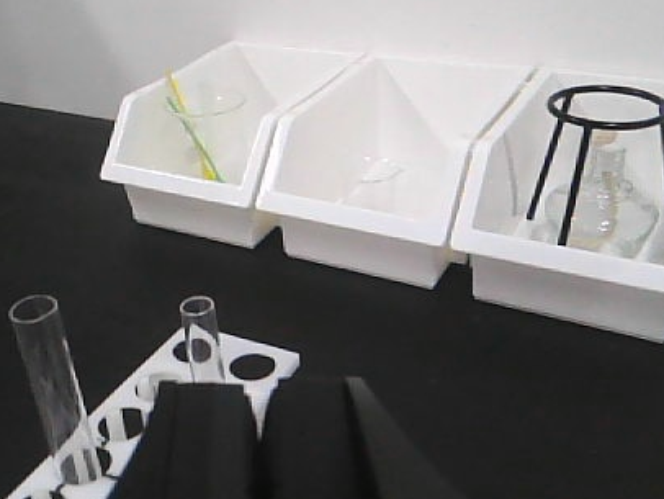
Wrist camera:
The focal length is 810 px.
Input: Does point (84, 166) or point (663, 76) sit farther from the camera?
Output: point (84, 166)
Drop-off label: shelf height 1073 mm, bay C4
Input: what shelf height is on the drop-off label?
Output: 1073 mm
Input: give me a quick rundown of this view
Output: A gripper is over a black table with clear tubes in a white holder, and three white bins behind hold glassware, coloured sticks and a black ring stand.
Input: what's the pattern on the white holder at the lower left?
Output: rows of round holes
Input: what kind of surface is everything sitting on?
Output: It's a matte black tabletop with a pale wall behind it.
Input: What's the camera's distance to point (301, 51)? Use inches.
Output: 32.5
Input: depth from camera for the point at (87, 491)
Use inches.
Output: 13.6
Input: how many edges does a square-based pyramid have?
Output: 8 edges
